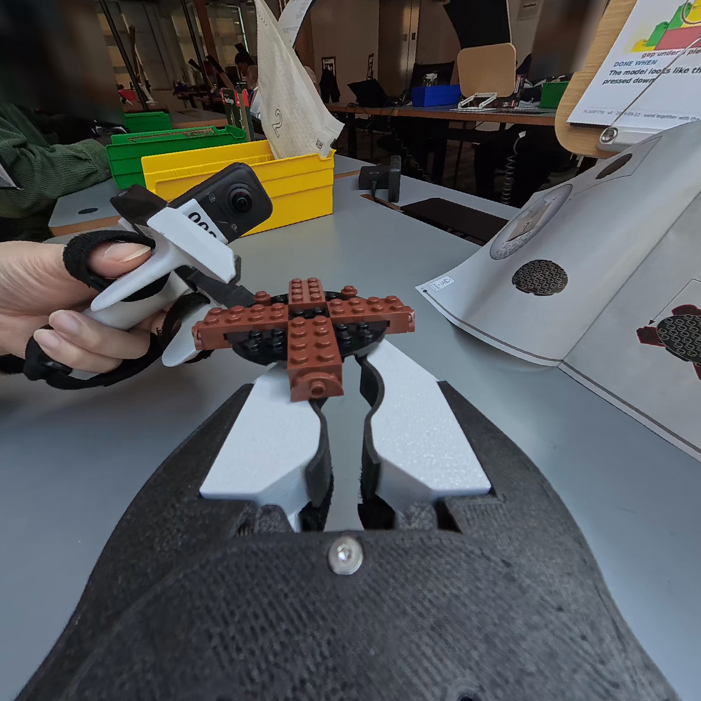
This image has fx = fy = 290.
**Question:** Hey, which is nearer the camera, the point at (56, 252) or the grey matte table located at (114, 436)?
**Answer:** the point at (56, 252)

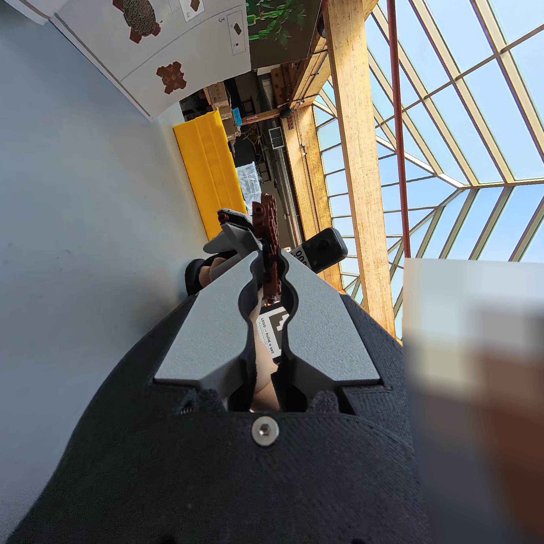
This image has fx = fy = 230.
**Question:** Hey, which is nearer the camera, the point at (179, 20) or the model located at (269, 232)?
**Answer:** the model located at (269, 232)

